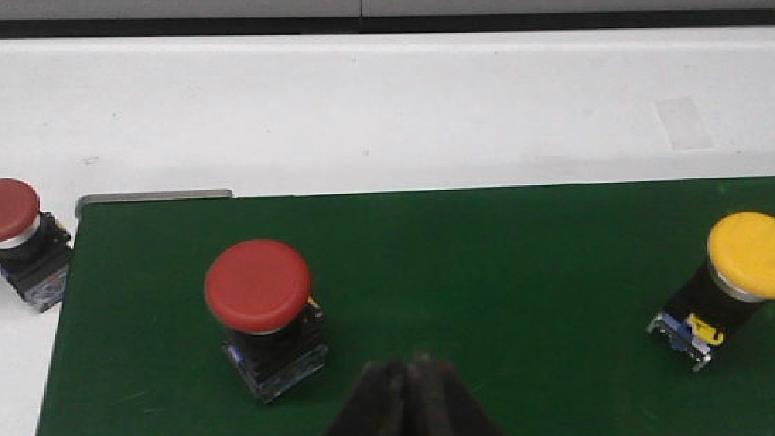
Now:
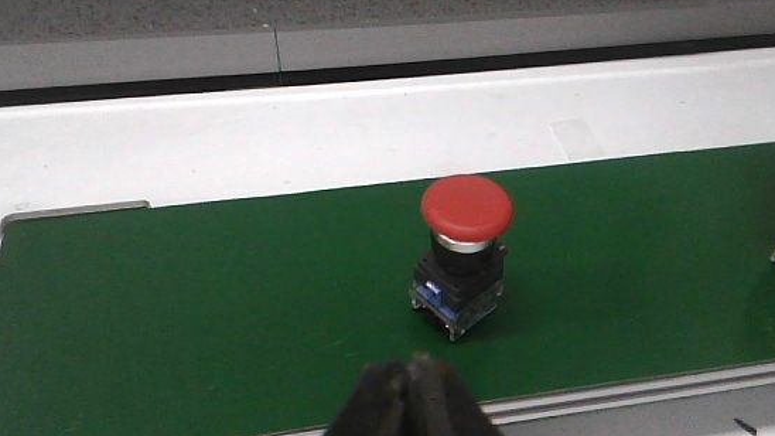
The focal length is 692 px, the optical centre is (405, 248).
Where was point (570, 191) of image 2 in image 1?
[686, 212]
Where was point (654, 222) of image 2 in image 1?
out of view
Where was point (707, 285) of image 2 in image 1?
out of view
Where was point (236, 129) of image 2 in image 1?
[313, 83]
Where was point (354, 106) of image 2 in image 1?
[440, 64]
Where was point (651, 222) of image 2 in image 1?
hidden
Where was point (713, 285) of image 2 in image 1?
out of view
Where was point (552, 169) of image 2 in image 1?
[667, 181]
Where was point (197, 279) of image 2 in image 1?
hidden
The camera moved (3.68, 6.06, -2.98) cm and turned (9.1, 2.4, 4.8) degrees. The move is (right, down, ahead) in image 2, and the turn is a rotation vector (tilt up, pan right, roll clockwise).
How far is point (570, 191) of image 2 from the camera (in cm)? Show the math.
In image 1: (686, 212)
Lens distortion: small
With the camera's turn undone = (686, 212) rotated by (-9.1, -2.4, -4.8) degrees = (654, 300)
Disparity in y = 300 - 191 = 109 px
Pixels from centre = 300 - 248 = 52 px
Depth = (focal length * move down - pixels from centre * move ahead) / disparity = (692 * 6.06 - 52 * (-2.98)) / 109 = (4193.52 - (-154.96)) / 109 = 4348.48 / 109 = 39.9 cm
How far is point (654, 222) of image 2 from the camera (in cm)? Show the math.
In image 1: out of view, so can't triangulate
Depth by eye ≈ 38.5 cm
